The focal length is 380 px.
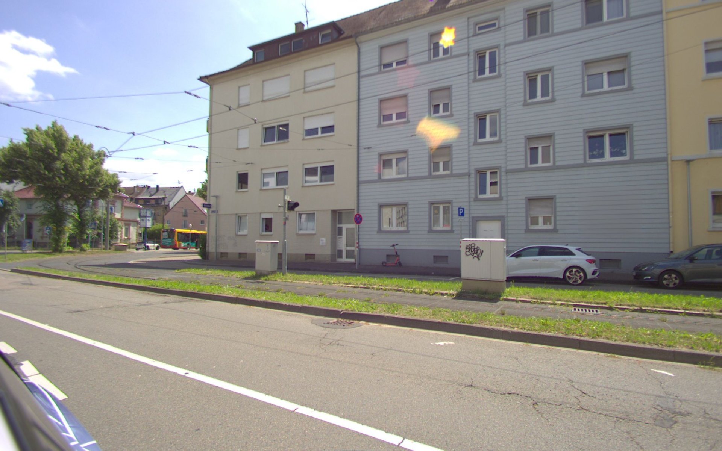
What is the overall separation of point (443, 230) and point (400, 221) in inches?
101

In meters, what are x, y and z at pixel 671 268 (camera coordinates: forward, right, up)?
(12.16, 10.25, -1.39)

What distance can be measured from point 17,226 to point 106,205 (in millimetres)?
14796

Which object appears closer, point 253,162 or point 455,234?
point 455,234

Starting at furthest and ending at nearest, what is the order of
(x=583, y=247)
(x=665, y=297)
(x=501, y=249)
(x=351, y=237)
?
(x=351, y=237)
(x=583, y=247)
(x=501, y=249)
(x=665, y=297)

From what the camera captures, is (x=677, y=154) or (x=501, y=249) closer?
(x=501, y=249)

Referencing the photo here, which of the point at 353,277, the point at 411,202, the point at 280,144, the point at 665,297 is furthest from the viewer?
the point at 280,144

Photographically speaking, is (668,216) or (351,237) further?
(351,237)

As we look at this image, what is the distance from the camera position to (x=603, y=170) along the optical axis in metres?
16.7

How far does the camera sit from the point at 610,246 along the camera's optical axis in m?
16.5

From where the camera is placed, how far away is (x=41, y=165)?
32154 mm

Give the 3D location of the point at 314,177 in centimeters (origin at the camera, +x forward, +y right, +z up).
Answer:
(2383, -262, 290)

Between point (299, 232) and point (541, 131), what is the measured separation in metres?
14.8

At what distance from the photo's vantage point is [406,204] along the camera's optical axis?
20933mm

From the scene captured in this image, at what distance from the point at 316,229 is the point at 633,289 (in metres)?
17.4

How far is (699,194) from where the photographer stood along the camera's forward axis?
1520cm

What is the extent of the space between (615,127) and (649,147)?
15.1 feet

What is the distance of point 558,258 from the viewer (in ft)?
43.9

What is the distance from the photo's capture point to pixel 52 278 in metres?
11.5

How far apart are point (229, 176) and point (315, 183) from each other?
7.42 meters

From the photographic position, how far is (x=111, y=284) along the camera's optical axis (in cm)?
1009

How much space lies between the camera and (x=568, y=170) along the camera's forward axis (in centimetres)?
1731

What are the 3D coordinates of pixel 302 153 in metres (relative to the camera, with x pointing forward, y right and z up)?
(24.17, -3.39, 4.44)
